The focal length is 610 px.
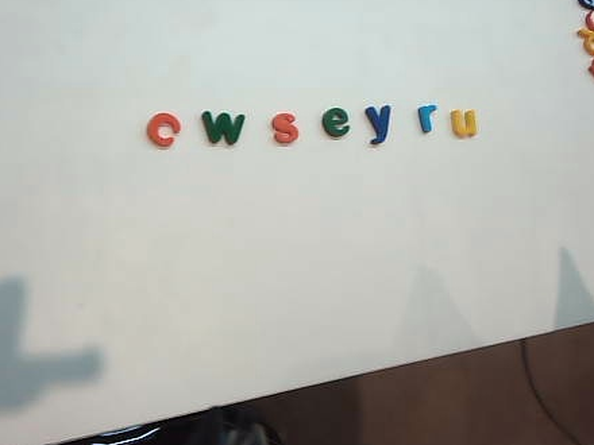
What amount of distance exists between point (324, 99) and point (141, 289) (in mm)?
211

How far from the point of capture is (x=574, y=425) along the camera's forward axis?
5.010ft

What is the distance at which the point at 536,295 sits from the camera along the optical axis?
0.560 m

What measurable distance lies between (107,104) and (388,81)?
23.8cm

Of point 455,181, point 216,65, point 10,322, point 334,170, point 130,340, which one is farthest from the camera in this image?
point 455,181

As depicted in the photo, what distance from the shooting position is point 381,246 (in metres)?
0.505

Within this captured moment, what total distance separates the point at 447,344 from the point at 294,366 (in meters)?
0.137

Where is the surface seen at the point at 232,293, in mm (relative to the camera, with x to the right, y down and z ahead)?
(-47, 52, 451)

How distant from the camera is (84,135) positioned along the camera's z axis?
421 mm

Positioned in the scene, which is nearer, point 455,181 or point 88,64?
point 88,64

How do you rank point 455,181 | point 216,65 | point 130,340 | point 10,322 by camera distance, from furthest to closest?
1. point 455,181
2. point 216,65
3. point 130,340
4. point 10,322

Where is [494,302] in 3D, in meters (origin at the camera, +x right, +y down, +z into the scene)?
(0.172, 0.069, 0.542)

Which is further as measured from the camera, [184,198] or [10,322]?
[184,198]

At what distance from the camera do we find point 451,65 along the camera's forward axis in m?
0.556

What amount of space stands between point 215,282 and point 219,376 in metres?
0.066

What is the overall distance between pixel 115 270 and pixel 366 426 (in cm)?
101.6

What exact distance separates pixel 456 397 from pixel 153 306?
1133 mm

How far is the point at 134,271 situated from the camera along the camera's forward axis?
0.425 m

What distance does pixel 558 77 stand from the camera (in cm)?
60.6

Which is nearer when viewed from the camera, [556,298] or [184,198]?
[184,198]

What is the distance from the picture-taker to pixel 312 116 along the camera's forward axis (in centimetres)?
49.3

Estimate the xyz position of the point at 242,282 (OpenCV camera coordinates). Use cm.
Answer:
(-4.0, 4.4, 45.4)

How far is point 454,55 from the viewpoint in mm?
558
